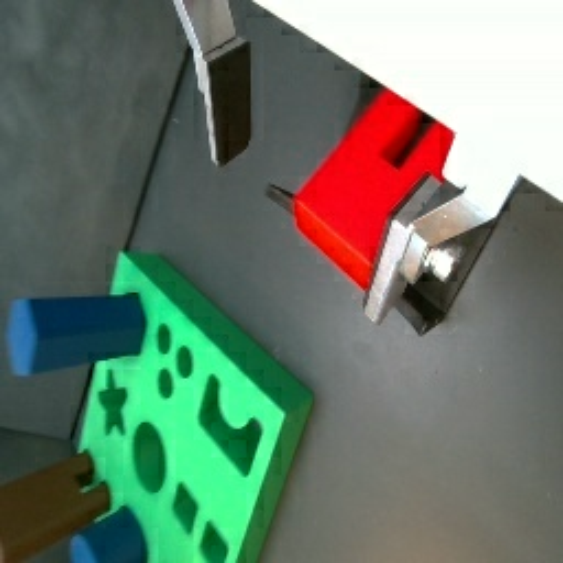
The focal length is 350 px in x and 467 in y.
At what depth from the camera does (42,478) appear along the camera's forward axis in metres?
0.35

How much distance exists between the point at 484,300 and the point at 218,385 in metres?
0.22

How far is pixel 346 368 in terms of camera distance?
28.0cm

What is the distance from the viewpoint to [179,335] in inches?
12.42

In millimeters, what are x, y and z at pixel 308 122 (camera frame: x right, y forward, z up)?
(30, 299, 106)

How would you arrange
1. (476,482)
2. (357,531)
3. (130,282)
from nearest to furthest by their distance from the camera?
(476,482) < (357,531) < (130,282)

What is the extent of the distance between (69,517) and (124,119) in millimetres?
318

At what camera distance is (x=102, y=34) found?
0.35 m

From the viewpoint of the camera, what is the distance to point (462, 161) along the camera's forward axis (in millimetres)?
91

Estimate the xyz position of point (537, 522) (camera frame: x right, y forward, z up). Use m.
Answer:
(0.163, 0.212, -0.111)

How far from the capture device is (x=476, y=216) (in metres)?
0.09

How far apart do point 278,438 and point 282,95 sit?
224 millimetres

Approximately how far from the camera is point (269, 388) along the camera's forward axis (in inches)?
10.79

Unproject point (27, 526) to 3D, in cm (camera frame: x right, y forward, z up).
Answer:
(-22.8, 31.6, -16.8)

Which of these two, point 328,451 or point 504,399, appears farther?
point 328,451

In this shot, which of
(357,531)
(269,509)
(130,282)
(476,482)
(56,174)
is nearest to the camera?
(476,482)

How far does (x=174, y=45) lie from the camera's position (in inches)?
14.47

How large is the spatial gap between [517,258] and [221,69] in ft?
0.66

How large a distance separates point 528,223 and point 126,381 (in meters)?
0.36

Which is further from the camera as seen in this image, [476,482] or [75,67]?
[75,67]

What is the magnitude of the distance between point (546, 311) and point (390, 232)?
0.17m

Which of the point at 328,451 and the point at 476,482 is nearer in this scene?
the point at 476,482

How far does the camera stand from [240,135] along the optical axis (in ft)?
0.55
